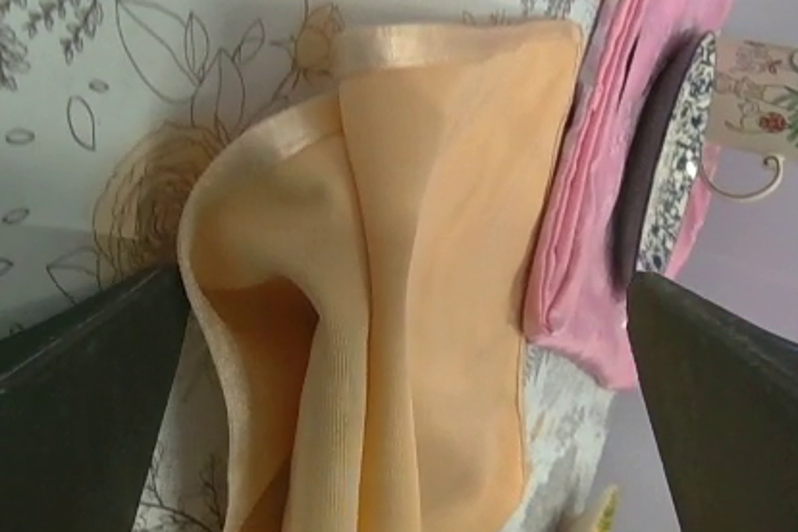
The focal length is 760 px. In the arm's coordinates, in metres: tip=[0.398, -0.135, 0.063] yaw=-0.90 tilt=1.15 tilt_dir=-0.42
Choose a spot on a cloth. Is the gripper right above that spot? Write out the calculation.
Cloth: pixel (355, 243)
Spot straight below the gripper: (392, 286)
Error right in the picture ≈ -0.002 m
Error up in the picture ≈ 0.009 m
Picture right, in the arm's axes = (cos(yaw), sin(yaw)) = (cos(-0.90), sin(-0.90)) = (0.622, -0.783)
Picture up, in the arm's axes = (-sin(yaw), cos(yaw)) = (0.783, 0.622)
Move = error right × picture right + error up × picture up = -0.002 × (0.622, -0.783) + 0.009 × (0.783, 0.622) = (0.006, 0.007) m
New position = tip + move = (0.398, -0.135) + (0.006, 0.007) = (0.404, -0.128) m
Length of the move = √(0.006² + 0.007²) = 0.009 m
Lined up (within 0.02 m)? 0.009 < 0.02, so yes
